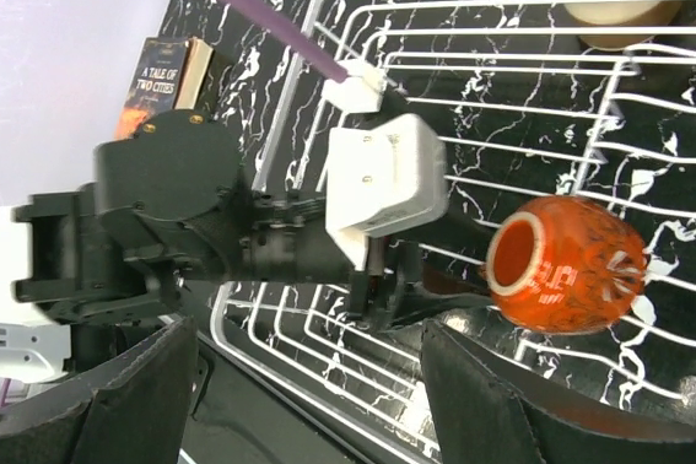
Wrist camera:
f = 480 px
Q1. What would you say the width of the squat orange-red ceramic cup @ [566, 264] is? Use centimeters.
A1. Something like 8.6cm.

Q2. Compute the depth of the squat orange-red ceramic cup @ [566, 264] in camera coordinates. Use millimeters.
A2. Depth: 262mm.

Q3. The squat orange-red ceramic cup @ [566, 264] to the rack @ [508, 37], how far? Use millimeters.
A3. Around 238mm.

